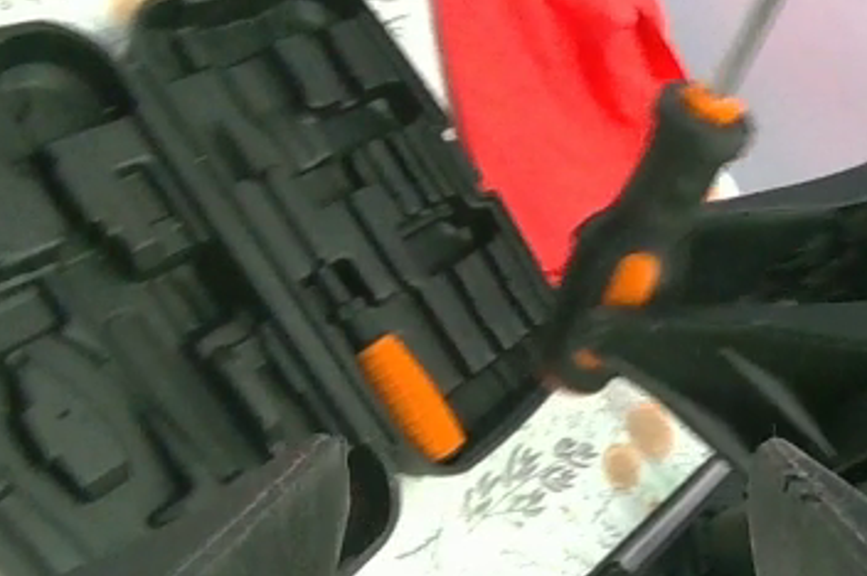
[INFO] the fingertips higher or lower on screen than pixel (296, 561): higher
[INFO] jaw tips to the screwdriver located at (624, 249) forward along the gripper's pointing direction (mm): 89
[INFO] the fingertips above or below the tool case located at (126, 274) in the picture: below
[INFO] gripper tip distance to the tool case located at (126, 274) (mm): 301
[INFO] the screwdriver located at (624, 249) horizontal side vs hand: right
